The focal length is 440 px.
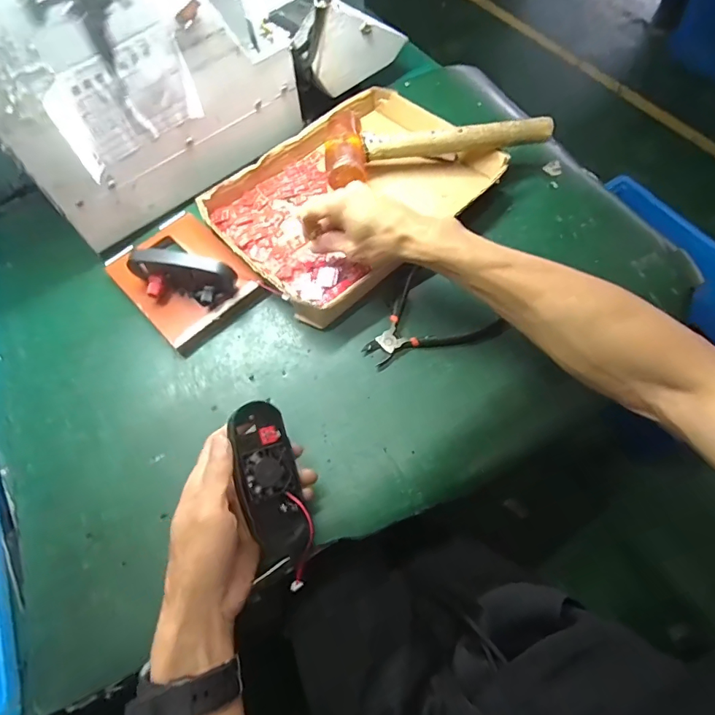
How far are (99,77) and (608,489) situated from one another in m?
0.74

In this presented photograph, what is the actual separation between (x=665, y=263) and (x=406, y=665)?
50.6cm

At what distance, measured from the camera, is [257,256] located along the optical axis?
51.7 cm

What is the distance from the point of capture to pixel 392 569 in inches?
18.30

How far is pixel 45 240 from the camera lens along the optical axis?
55.2 centimetres

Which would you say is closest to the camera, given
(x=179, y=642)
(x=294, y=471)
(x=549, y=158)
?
(x=179, y=642)

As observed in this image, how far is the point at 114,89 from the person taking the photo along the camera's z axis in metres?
0.42

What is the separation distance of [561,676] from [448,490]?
18.0 cm

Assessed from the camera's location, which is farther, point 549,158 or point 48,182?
point 549,158

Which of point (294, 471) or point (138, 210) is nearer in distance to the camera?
point (294, 471)

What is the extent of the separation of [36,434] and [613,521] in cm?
69.4

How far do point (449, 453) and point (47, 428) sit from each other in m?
0.41

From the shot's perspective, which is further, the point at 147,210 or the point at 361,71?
the point at 361,71

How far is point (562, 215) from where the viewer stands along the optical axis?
540 millimetres

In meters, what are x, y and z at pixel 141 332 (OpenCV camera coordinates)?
(-0.241, -0.028, 0.488)

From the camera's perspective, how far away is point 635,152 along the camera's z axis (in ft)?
5.28

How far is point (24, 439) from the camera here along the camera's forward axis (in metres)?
0.44

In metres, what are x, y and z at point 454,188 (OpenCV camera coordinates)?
(0.120, -0.210, 0.546)

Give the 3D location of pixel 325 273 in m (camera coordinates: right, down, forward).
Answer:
(-0.036, -0.095, 0.501)

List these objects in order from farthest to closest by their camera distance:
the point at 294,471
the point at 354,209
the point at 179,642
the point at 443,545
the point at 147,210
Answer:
the point at 147,210 → the point at 443,545 → the point at 354,209 → the point at 294,471 → the point at 179,642

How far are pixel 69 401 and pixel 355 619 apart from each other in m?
0.37

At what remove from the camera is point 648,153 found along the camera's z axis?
1.58 metres

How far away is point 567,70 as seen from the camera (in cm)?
164.3
